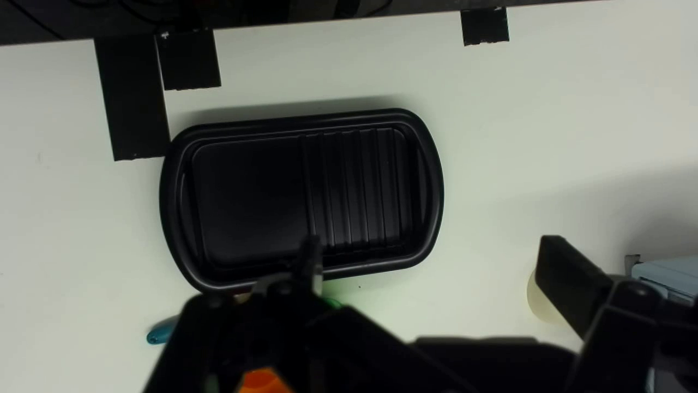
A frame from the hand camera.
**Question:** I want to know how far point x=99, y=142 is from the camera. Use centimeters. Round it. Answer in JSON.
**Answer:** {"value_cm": 35}

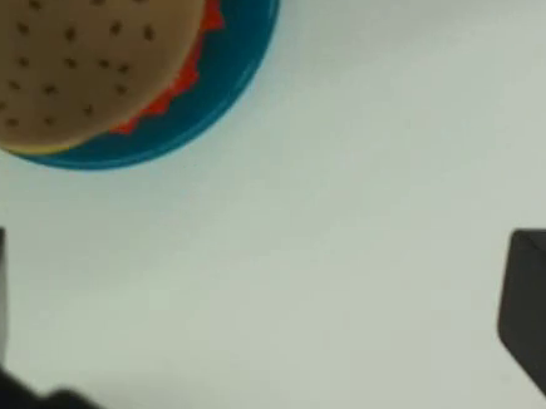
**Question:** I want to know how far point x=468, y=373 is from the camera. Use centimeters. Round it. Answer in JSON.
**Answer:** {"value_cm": 27}

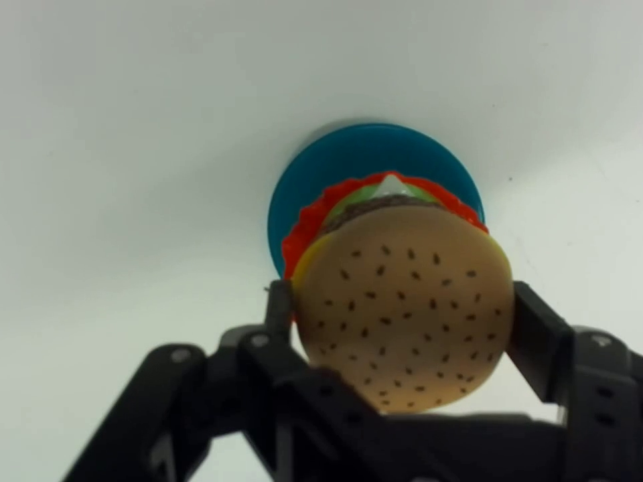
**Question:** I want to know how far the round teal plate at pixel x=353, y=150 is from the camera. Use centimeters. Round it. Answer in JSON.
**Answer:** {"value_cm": 22}

